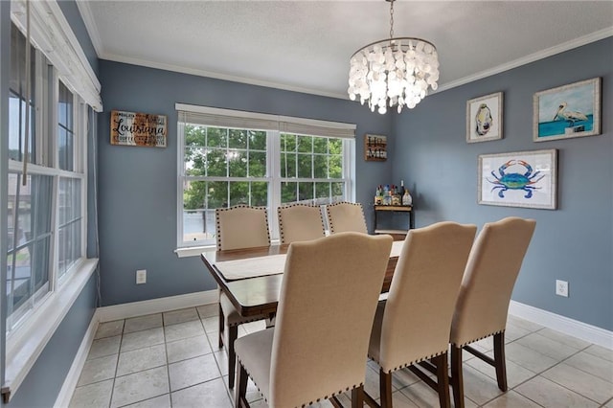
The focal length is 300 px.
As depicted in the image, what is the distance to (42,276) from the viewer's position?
1.58 meters

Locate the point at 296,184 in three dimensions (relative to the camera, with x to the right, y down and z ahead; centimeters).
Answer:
(-12, -24, 369)

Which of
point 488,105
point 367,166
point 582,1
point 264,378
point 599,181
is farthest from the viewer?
point 367,166

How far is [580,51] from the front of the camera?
97.1 inches

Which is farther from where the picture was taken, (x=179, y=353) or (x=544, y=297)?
(x=544, y=297)

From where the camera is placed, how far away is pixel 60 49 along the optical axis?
152 cm

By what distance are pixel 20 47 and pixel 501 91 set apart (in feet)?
11.8

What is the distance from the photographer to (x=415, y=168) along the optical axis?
12.9ft

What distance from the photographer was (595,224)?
2420 millimetres

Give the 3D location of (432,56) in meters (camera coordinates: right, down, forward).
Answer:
(0.77, -0.90, 1.86)

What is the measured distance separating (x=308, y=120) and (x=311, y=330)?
2.90 m

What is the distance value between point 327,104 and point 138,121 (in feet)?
6.94

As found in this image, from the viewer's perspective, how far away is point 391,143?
4234 millimetres

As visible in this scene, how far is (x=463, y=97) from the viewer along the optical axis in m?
3.36

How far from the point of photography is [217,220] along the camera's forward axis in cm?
244

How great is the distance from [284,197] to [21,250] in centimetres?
252

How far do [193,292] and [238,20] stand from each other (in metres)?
2.51

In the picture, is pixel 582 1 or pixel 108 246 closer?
pixel 582 1

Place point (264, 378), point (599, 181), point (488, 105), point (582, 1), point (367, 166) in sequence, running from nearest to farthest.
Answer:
point (264, 378)
point (582, 1)
point (599, 181)
point (488, 105)
point (367, 166)

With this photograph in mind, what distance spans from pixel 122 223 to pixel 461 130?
3617 millimetres

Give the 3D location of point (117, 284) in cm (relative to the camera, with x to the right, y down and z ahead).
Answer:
(-174, 75, 279)

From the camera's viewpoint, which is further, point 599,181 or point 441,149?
point 441,149

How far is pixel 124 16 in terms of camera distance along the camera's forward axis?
2.12m
